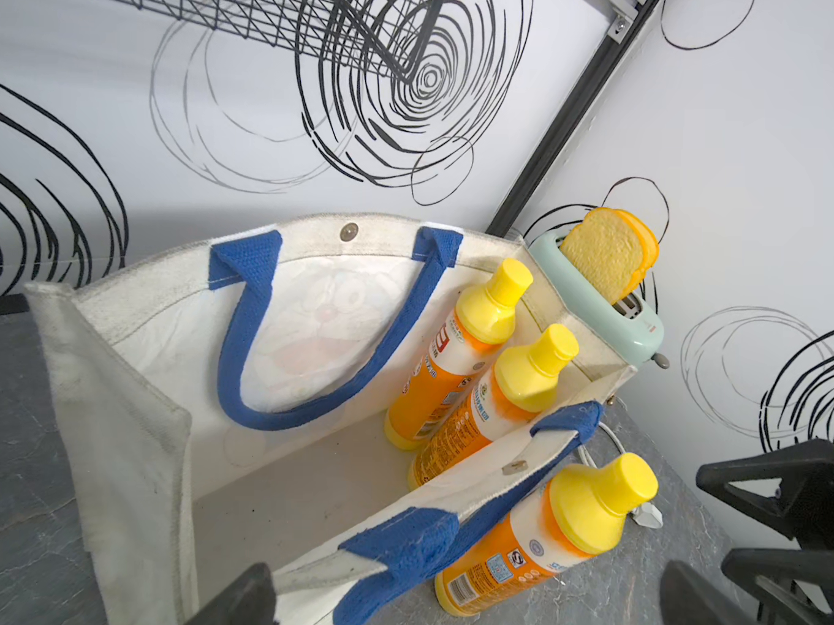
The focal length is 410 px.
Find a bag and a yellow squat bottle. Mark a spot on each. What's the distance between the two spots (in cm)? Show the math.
Bag: pixel (231, 371), depth ≈ 25.2 cm
Yellow squat bottle: pixel (565, 524), depth ≈ 26.0 cm
Offset across the image ≈ 22.6 cm
Depth offset = 26.0 − 25.2 = 0.8 cm
Total distance = √(offset across the image² + depth offset²) = √(22.6² + 0.8²) = 22.6 cm
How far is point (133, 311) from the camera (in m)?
0.17
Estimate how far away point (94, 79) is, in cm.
31.8
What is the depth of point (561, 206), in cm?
77.9
